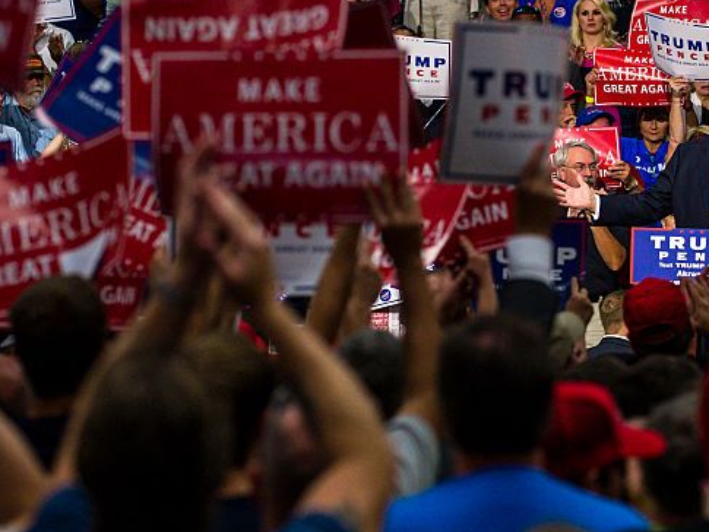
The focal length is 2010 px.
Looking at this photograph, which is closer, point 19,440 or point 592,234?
point 19,440

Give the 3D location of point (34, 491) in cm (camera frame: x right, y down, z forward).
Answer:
(-45, 32, 284)

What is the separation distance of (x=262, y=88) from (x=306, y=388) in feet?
5.70

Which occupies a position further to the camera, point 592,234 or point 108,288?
point 592,234

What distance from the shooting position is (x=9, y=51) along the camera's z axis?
4479mm

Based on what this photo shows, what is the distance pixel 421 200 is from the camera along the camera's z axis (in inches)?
221

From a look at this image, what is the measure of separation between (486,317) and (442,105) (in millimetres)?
9799

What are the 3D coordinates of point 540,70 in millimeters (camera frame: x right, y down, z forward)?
(437, -459, 4705)

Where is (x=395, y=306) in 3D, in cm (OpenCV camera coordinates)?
(17, 17, 826)

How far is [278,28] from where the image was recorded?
4.92m

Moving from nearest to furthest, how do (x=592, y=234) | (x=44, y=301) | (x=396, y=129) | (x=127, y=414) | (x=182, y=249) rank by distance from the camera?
(x=127, y=414) < (x=182, y=249) < (x=44, y=301) < (x=396, y=129) < (x=592, y=234)

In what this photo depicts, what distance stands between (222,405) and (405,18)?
1170cm

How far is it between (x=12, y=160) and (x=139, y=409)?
412 cm

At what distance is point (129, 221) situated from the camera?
19.2 ft

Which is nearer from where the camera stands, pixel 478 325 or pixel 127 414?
pixel 127 414

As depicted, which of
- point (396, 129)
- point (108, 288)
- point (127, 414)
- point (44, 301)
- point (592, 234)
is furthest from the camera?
point (592, 234)

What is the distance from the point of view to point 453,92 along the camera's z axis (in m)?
4.71

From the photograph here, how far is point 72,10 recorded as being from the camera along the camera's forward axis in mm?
13504

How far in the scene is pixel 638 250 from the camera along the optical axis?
921 centimetres

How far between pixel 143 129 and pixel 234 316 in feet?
2.09

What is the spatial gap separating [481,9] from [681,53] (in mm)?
2038

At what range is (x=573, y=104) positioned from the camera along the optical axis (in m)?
12.7

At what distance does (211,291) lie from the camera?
14.2 feet
